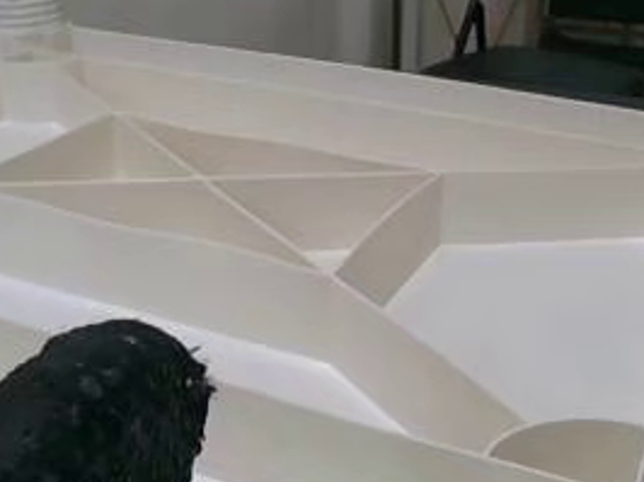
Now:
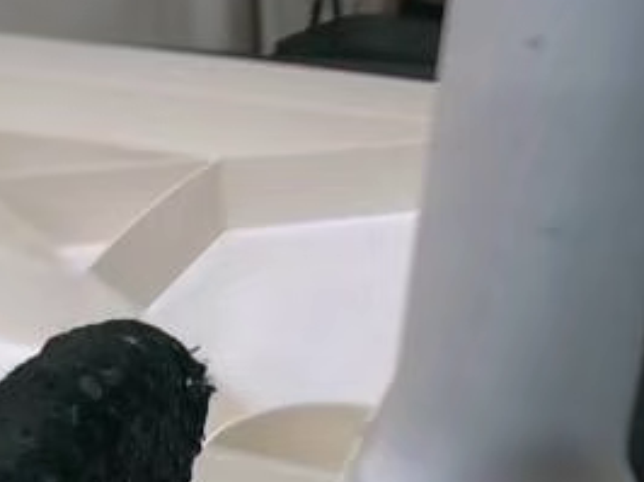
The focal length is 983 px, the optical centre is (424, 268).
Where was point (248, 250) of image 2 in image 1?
[468, 264]
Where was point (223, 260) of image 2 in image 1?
[446, 272]
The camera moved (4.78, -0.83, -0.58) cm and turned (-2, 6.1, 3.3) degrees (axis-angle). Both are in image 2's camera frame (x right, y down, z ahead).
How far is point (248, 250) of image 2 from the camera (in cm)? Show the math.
In image 1: (468, 264)
Lens distortion: small
Corrected for the turn = (468, 264) rotated by (2, -6.1, -3.3) degrees = (362, 230)
Shift in x = 362 − 248 = 114 px
Pixels from centre = 362 − 424 = -62 px
Depth = (focal length × move right − pixels from centre × move ahead) / shift = (983 × 4.78 − (-62) × (-0.58)) / 114 = (4698.74 − 35.96) / 114 = 4662.78 / 114 = 40.9 cm
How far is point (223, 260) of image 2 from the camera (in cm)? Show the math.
In image 1: (446, 272)
Lens distortion: small
Corrected for the turn = (446, 272) rotated by (2, -6.1, -3.3) degrees = (340, 239)
Shift in x = 340 − 223 = 117 px
Pixels from centre = 340 − 424 = -84 px
Depth = (focal length × move right − pixels from centre × move ahead) / shift = (983 × 4.78 − (-84) × (-0.58)) / 117 = (4698.74 − 48.72) / 117 = 4650.02 / 117 = 39.7 cm
